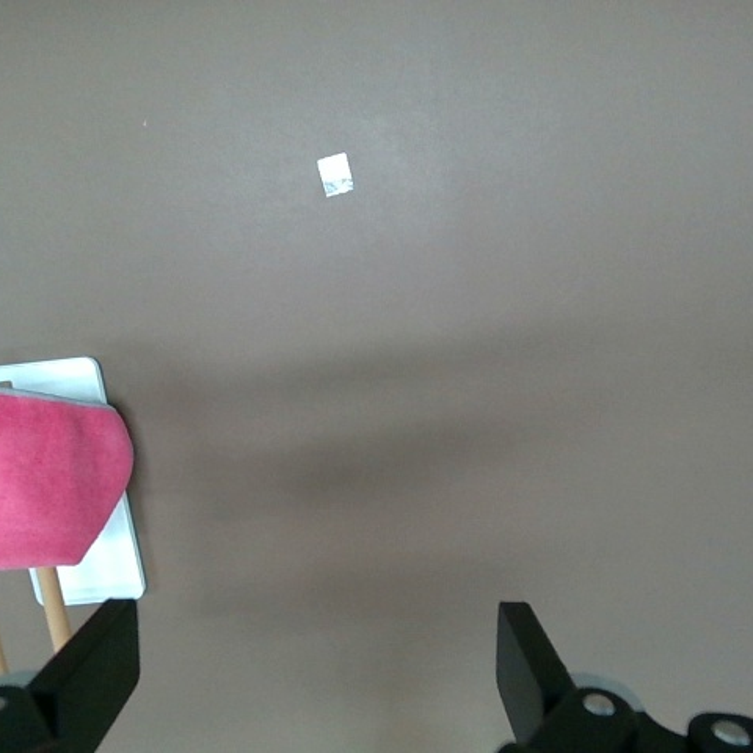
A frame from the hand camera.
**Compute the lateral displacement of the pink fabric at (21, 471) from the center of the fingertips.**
24.0 cm to the left

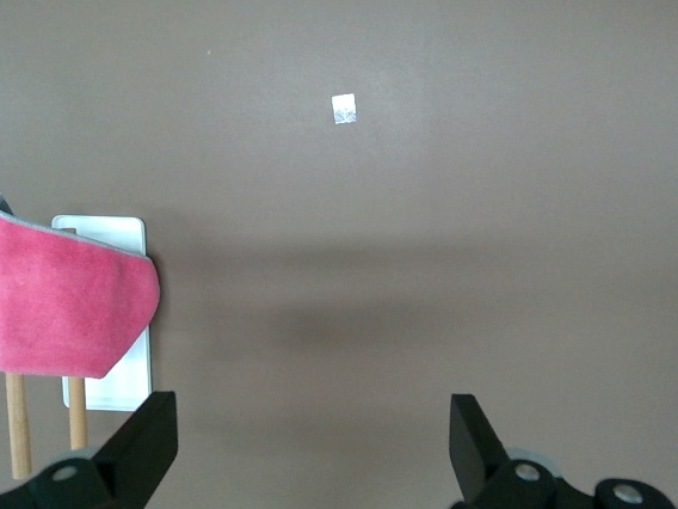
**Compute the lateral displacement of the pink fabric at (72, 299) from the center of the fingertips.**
24.8 cm to the left

